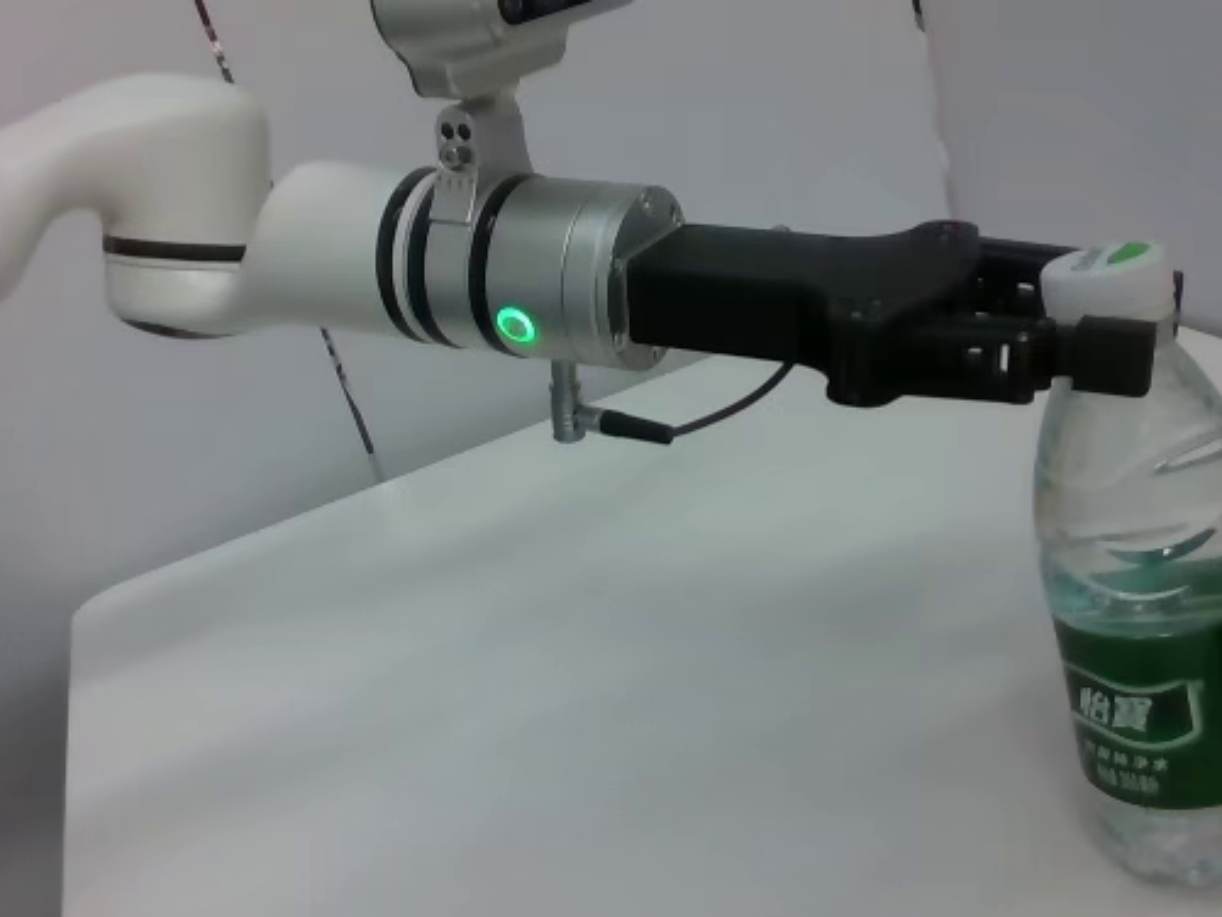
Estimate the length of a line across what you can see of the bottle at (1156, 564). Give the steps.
Actual span ≈ 18.1 cm
Endpoints: (1108, 248), (1205, 887)
Span in the image = √((1205 - 1108)² + (887 - 248)²) = 646 px
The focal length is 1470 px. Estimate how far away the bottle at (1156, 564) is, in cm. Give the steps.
Depth = focal length × actual span / span in the image = 1470 × 18.1 / 646 = 41.2 cm
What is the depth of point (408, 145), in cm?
85.2
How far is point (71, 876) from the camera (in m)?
0.596
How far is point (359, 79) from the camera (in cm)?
83.2
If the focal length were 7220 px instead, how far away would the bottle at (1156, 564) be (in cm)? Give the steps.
Depth = focal length × actual span / span in the image = 7220 × 18.1 / 646 = 202.3 cm
